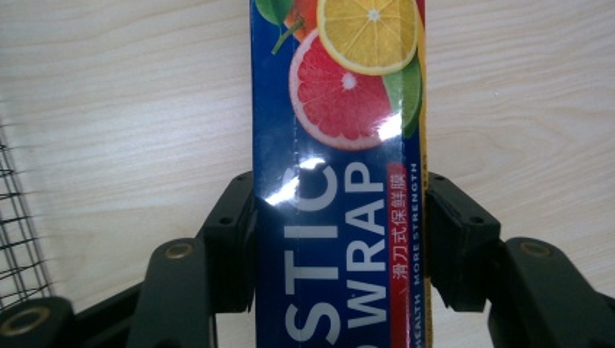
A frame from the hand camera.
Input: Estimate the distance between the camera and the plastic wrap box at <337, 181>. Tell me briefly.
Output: About 3 inches from the camera.
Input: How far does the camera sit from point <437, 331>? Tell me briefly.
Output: 8 inches or so.
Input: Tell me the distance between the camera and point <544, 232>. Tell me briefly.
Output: Depth: 9 inches.
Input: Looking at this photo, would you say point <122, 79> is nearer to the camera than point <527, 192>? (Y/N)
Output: Y
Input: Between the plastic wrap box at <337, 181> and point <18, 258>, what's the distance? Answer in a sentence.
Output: It comes to 8 inches.
